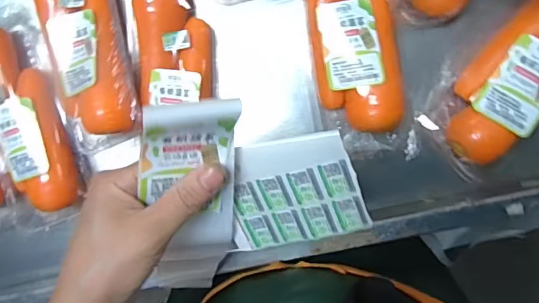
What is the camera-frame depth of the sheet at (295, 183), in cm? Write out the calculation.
Opposite edges: (234, 201), (357, 179)
Real size across the view ≈ 8.0 cm
Apparent size = √((357 - 234)² + (201 - 179)²) = 125 px
Focal length ≈ 470 px
Distance from the camera = focal length · real size / apparent size = 470 · 8.0 / 125 = 30.1 cm
